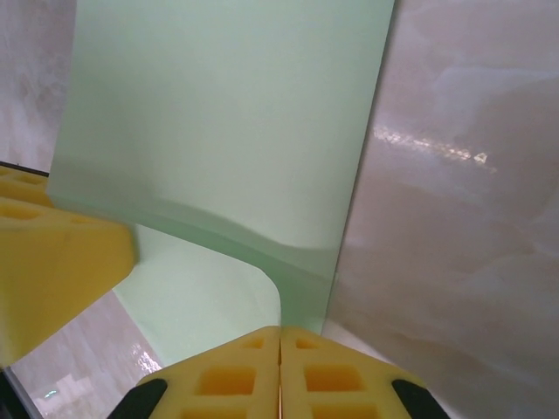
* **closer to viewer pixel 488,334 vs the sheet seen at 227,113:** pixel 488,334
* **closer to viewer pixel 257,168 vs pixel 463,200:** pixel 463,200
* **closer to viewer pixel 515,96 vs pixel 150,86:** pixel 515,96
* **closer to viewer pixel 534,23 vs pixel 357,221:** pixel 534,23
